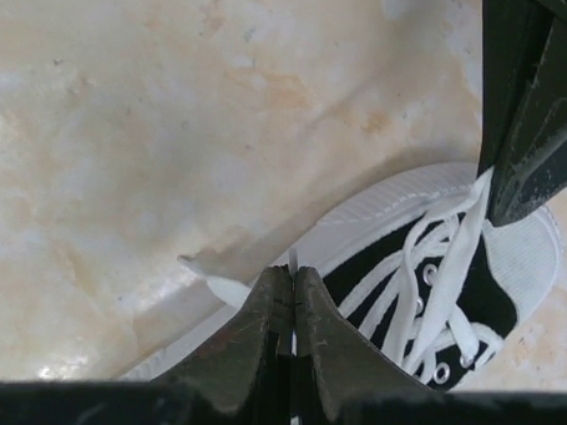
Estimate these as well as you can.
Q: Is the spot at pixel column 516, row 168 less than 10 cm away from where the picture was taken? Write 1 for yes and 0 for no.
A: 0
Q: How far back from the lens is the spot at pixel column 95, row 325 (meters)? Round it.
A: 0.23 m
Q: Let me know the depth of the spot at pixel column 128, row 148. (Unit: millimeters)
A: 218 mm
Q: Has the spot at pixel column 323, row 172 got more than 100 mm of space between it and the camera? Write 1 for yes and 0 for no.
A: 1
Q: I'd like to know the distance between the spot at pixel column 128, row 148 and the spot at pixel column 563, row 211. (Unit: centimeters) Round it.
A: 24 cm
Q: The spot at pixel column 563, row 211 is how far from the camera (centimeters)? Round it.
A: 30 cm
